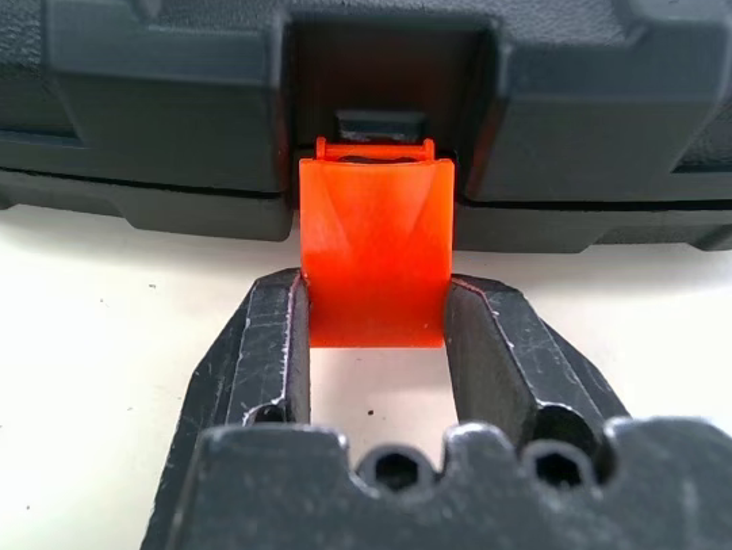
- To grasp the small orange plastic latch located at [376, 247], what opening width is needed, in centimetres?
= 2.8
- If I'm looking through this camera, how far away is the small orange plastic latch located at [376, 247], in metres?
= 0.096
